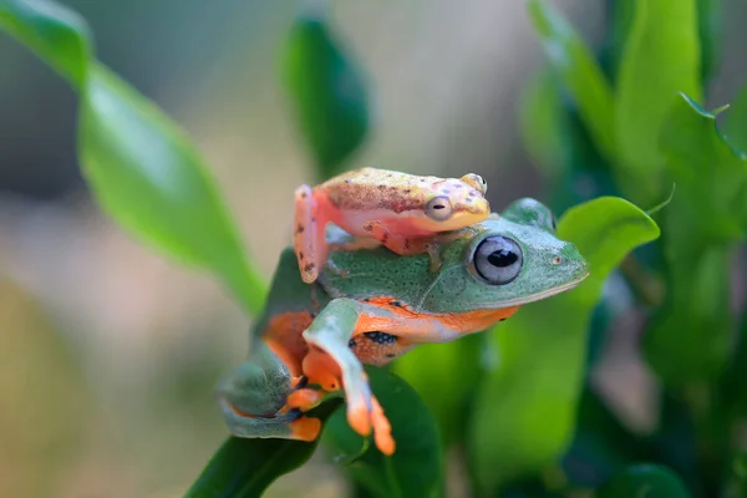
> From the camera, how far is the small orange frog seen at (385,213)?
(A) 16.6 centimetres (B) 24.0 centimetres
A
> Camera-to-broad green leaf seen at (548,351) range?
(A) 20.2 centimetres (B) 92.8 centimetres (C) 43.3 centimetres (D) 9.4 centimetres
A
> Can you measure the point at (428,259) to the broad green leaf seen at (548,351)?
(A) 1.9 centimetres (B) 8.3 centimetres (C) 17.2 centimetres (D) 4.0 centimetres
D
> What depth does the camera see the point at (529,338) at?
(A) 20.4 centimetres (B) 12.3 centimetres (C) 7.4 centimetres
A
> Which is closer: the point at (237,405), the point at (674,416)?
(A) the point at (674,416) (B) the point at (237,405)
B
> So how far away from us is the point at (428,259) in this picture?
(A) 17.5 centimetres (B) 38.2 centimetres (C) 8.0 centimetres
A
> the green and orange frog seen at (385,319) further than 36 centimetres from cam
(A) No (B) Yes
A
